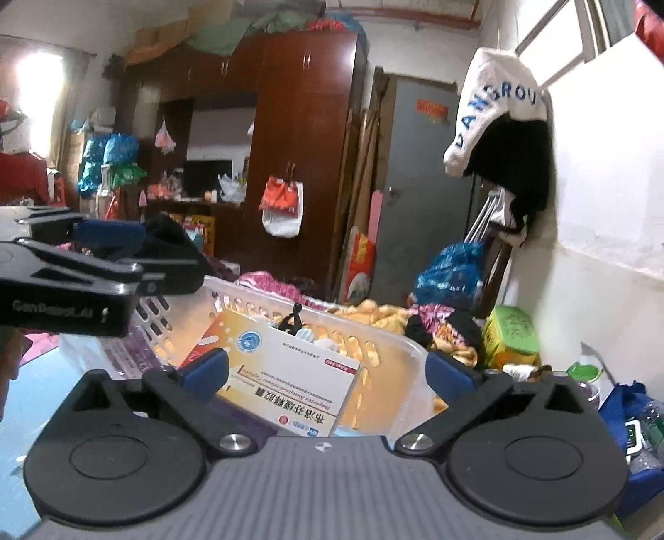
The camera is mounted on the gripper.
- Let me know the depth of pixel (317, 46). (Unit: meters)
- About 2.01 m
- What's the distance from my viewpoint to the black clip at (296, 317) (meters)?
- About 0.29 m
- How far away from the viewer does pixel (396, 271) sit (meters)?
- About 2.67 m
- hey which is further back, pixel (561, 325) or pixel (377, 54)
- Pixel (377, 54)
